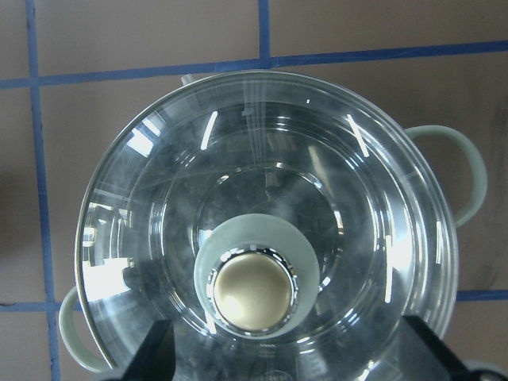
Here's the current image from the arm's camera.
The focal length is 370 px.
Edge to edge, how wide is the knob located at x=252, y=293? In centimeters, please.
Around 3.8 cm across.
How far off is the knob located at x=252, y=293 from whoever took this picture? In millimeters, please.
I'd estimate 170 mm.
